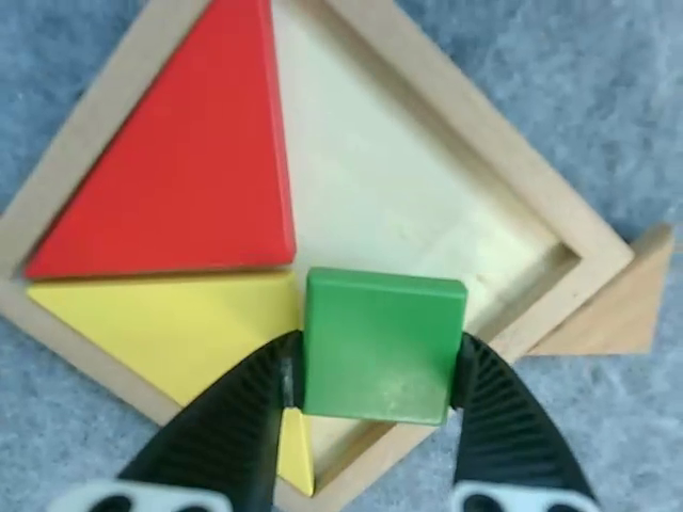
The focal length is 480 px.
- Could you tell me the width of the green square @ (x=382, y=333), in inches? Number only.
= 1.4
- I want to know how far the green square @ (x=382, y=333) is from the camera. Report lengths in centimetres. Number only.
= 10.8
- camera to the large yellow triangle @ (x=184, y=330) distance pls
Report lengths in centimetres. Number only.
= 12.4
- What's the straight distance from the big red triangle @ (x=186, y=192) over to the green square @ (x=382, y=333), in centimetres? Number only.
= 5.6
